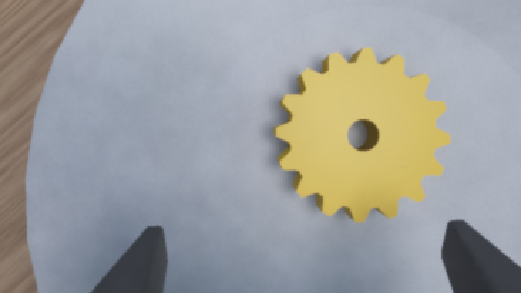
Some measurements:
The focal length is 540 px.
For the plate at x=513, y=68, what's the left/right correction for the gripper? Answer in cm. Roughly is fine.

8 right

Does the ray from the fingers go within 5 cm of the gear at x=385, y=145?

Yes.

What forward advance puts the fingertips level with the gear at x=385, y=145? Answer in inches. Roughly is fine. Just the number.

2

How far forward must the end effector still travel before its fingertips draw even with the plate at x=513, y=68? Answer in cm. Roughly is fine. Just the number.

8

